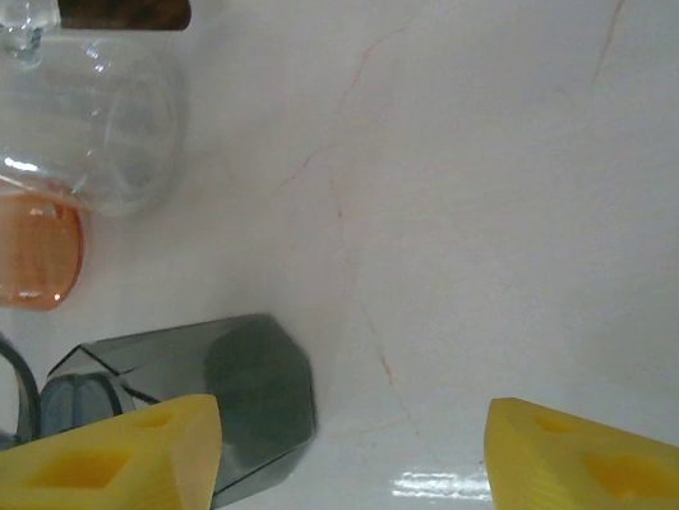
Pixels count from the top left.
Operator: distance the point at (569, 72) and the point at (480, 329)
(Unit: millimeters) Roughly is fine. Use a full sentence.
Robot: Going straight from the point at (569, 72) to the point at (480, 329) covers 103 mm.
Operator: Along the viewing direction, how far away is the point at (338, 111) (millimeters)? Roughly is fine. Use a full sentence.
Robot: From the viewpoint of this photo, the point at (338, 111) is 242 mm away.
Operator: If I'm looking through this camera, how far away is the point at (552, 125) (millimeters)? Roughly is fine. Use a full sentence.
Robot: The picture puts the point at (552, 125) at a depth of 183 mm.
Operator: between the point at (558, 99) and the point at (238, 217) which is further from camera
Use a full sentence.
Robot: Seen from the camera, of the point at (558, 99) and the point at (238, 217) the further one is the point at (238, 217).
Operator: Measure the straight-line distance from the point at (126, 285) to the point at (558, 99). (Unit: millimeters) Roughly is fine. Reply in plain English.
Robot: Straight-line distance, the point at (126, 285) to the point at (558, 99): 301 mm.
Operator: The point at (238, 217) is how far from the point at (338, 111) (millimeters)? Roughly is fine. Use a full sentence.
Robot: Taking depth into account, the point at (338, 111) and the point at (238, 217) are 87 mm apart.
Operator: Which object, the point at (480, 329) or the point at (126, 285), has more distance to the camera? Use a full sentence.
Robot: Ranking the point at (480, 329) and the point at (126, 285) by depth, the farther comes out as the point at (126, 285).
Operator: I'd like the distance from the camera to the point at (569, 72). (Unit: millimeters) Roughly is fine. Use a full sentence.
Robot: The camera depth at the point at (569, 72) is 179 mm.
